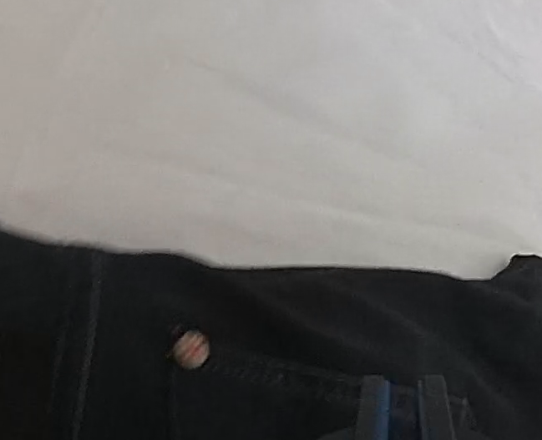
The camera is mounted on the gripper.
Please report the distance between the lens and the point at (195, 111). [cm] Approximately 24.8 centimetres
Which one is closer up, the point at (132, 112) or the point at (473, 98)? The point at (132, 112)
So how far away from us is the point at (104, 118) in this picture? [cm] Approximately 22.7 centimetres
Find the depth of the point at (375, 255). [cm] Approximately 23.7 centimetres
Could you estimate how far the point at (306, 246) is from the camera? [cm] Approximately 22.6 centimetres
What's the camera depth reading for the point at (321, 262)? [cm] Approximately 22.4 centimetres
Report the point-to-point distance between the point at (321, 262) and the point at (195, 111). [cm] Approximately 9.6 centimetres
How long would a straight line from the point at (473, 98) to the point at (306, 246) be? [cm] Approximately 21.4 centimetres
